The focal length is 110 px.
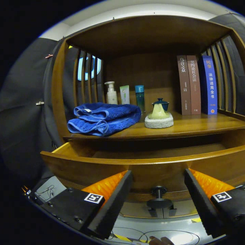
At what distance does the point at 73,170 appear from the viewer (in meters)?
0.177

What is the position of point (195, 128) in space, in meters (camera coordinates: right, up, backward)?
(0.156, -0.015, -0.202)

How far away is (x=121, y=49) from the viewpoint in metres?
0.423

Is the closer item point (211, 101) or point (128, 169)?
point (128, 169)

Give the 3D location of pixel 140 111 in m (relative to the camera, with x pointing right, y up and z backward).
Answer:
(0.059, 0.042, -0.372)

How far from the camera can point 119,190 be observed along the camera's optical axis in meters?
0.091

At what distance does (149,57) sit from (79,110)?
0.450m

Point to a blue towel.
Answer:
[103,119]

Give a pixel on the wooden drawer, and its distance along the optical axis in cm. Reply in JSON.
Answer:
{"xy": [159, 163], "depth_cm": 12.5}

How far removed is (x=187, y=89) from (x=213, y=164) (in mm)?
316

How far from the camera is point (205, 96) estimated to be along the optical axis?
306mm

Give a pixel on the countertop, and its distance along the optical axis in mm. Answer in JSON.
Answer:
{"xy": [196, 128], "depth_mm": 206}

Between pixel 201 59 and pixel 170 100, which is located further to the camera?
pixel 170 100

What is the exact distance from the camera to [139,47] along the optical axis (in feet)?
1.350

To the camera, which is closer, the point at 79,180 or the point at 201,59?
the point at 79,180

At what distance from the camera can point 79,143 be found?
1.068ft

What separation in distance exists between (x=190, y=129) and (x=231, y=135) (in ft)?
0.521

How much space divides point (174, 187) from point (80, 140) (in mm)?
244

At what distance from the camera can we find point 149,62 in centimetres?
48.5

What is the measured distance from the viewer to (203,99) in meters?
0.322
